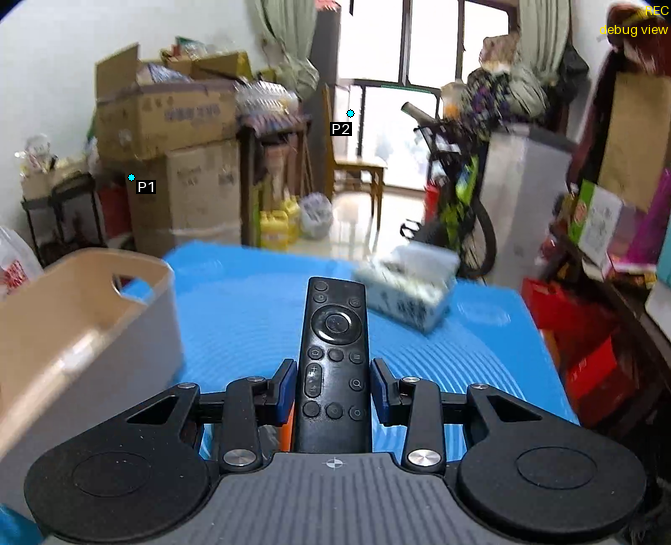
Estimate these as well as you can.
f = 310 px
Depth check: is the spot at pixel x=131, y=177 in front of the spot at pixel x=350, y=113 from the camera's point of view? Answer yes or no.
Yes

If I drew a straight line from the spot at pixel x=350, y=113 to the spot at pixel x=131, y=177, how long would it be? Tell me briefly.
It comes to 236.8 cm.

